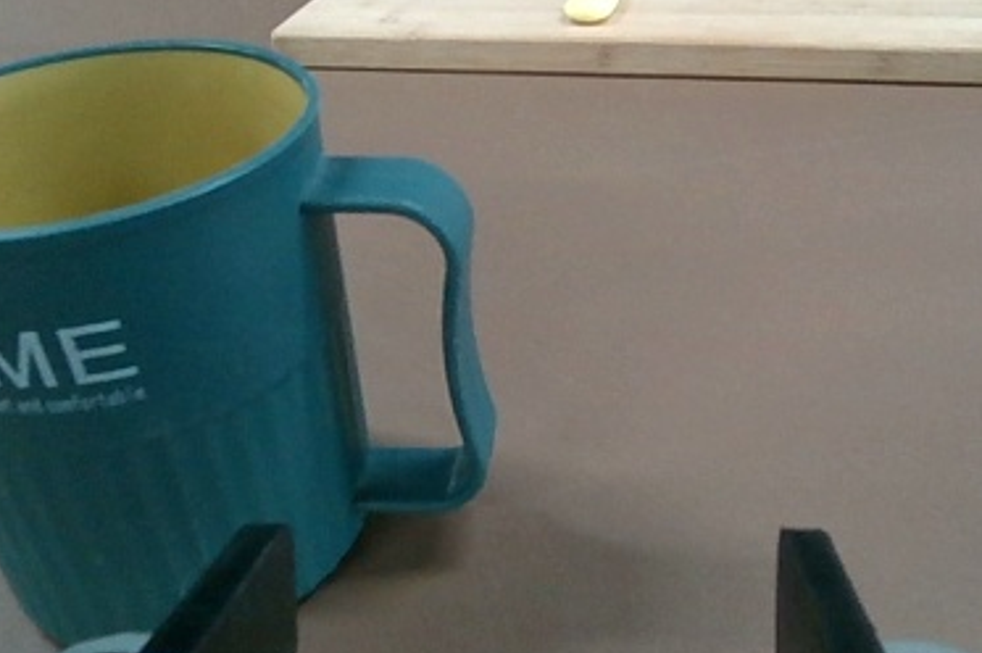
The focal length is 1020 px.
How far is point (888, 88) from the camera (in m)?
0.42
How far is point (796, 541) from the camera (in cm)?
14.6
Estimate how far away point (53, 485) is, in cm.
17.1
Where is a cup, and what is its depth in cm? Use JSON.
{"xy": [82, 238], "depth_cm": 14.8}
